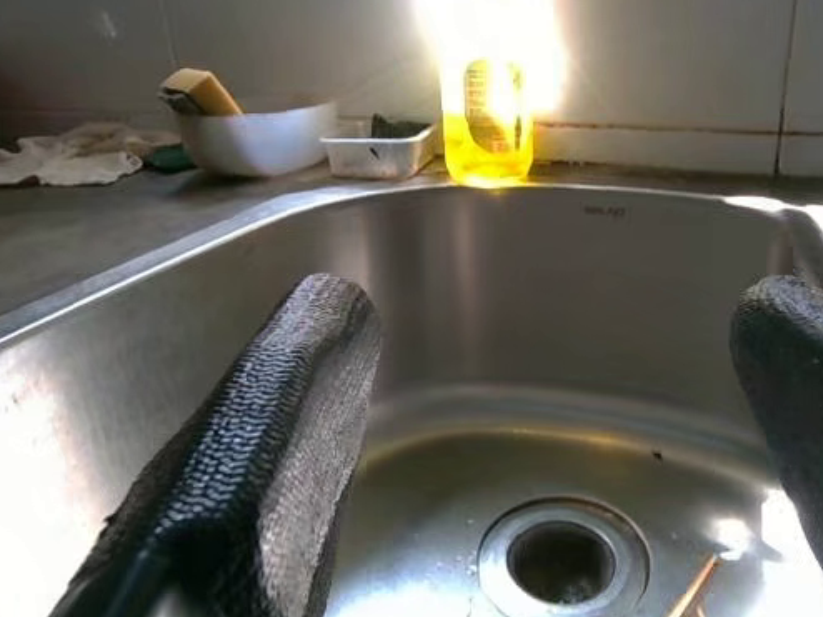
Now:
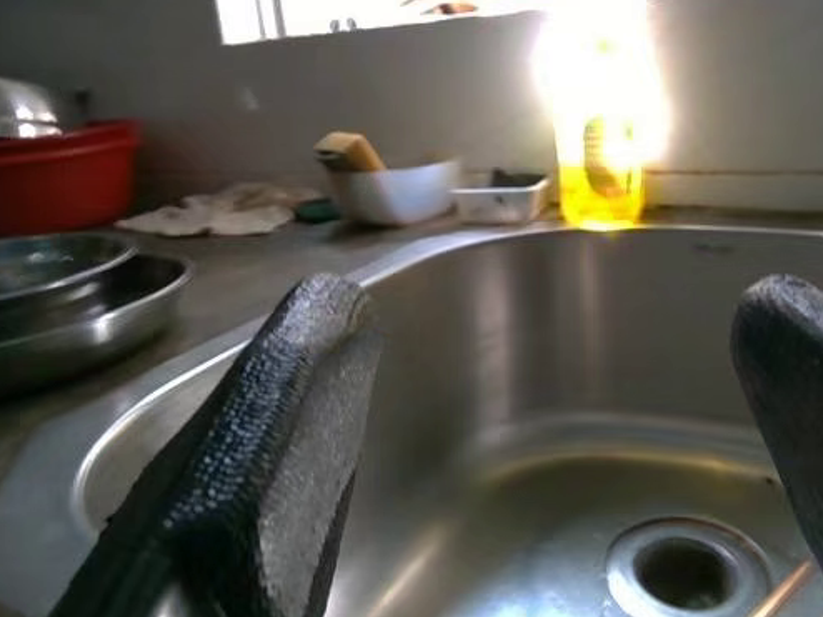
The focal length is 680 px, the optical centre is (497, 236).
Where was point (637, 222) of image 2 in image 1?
[526, 179]
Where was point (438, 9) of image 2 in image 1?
out of view
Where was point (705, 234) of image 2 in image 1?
[597, 195]
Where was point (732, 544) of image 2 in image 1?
[612, 527]
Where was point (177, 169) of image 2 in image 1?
[14, 103]
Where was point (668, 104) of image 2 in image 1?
[564, 48]
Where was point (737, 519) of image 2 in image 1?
[619, 499]
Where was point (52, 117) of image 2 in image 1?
out of view
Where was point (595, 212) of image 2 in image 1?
[481, 167]
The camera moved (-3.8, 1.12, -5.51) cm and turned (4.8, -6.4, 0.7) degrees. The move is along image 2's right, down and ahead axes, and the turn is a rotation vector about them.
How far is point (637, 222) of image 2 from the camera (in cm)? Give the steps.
Match in image 1: (526, 179)
Lens distortion: small
Corrected for the turn = (526, 179) rotated by (-4.8, 6.4, -0.7) degrees = (602, 235)
Disparity in x = 602 − 637 = -35 px
Pixels from centre = 602 − 497 = 105 px
Depth = (focal length × move right − pixels from centre × move ahead) ÷ disparity = (680 × (-3.8) − 105 × (-5.51)) ÷ (-35) = (-2584 − (-578.55)) ÷ (-35) = -2005.45 ÷ (-35) = 57.3 cm
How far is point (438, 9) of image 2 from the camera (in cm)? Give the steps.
Match in image 1: out of view, so can't triangulate
Depth ≈ 92.8 cm
